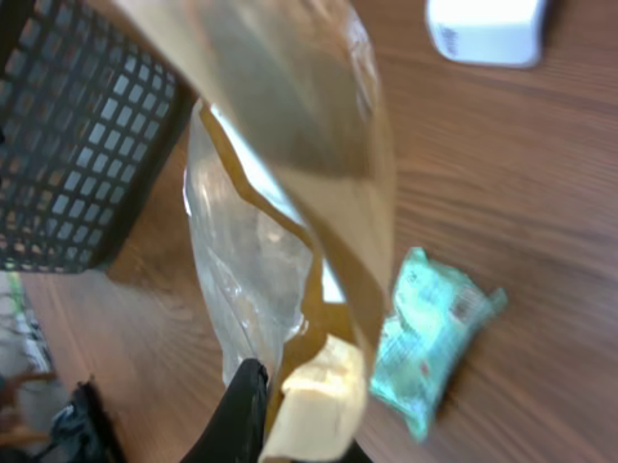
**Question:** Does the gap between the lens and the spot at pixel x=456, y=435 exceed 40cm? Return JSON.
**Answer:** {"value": false}

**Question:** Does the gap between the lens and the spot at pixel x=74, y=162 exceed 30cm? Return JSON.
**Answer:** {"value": true}

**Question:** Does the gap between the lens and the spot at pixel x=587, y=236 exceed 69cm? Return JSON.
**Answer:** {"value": false}

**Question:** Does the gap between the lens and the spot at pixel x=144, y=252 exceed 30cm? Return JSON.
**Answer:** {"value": true}

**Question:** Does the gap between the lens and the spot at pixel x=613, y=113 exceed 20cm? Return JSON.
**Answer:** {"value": true}

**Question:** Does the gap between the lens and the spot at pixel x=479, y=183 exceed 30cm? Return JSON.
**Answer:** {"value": true}

